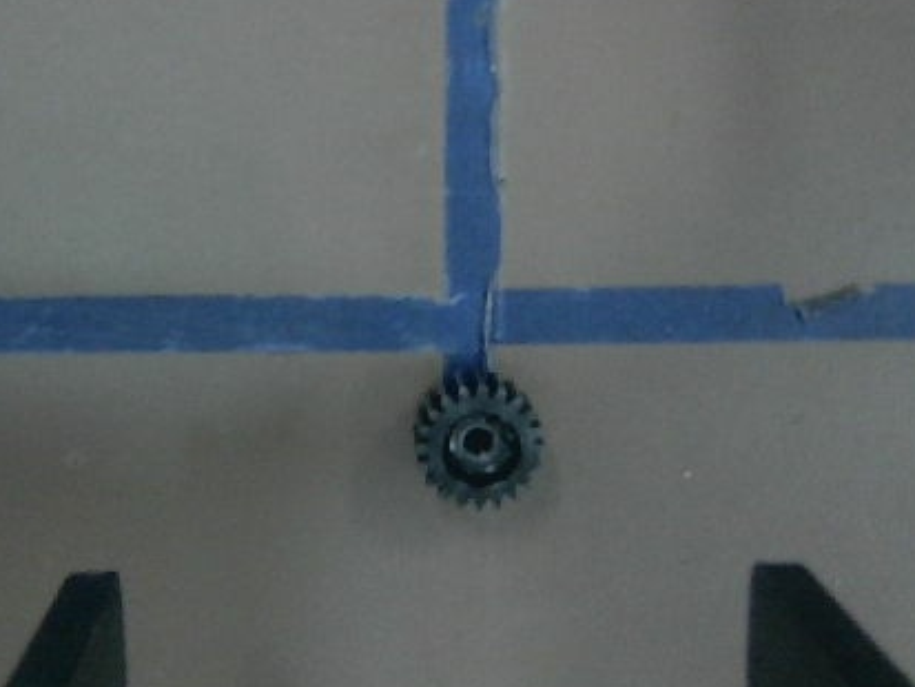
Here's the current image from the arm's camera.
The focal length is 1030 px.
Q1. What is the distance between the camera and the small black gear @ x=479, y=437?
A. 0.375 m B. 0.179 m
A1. B. 0.179 m

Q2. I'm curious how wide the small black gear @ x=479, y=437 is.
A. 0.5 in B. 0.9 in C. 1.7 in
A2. B. 0.9 in

